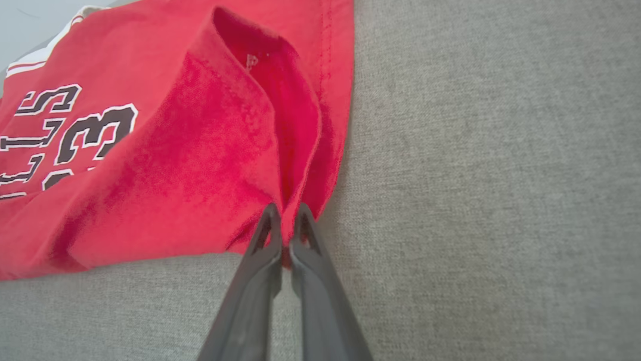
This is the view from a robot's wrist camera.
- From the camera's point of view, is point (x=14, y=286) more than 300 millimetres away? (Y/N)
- N
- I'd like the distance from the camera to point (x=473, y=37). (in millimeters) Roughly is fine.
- Around 134 millimetres
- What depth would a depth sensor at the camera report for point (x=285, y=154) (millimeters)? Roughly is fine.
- Around 129 millimetres
